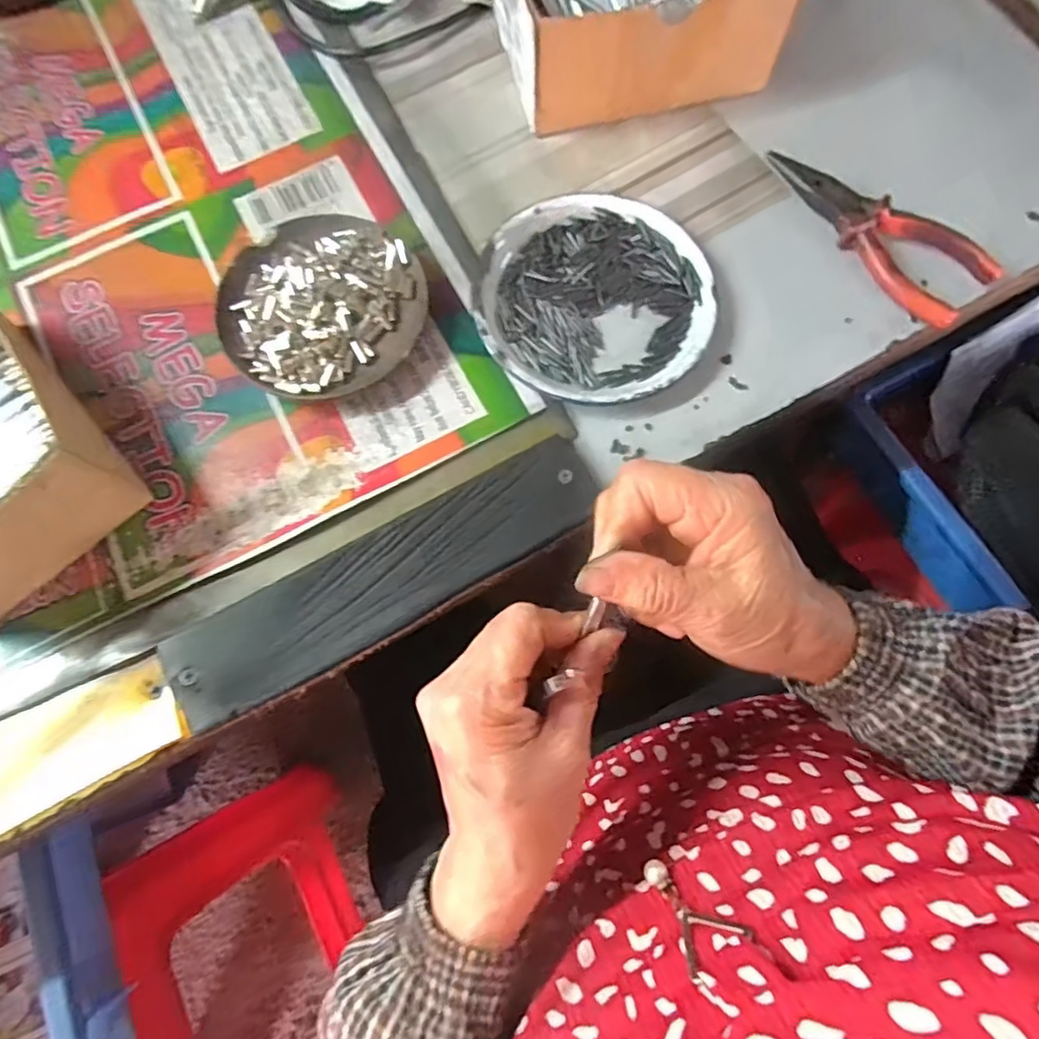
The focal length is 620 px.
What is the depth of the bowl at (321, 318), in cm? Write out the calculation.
Edges: (215, 306), (428, 306)
Actual span across the view ≈ 12.0 cm
Span in the image = 428 − 215 = 213 px
Depth = focal length × actual span / span in the image = 620 × 12.0 / 213 = 34.9 cm
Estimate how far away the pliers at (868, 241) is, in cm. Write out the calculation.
Edges: (767, 151), (955, 321)
Actual span across the view ≈ 15.2 cm
Span in the image = √((955 − 767)² + (321 − 151)²) = 253 px
Depth = focal length × actual span / span in the image = 620 × 15.2 / 253 = 37.2 cm
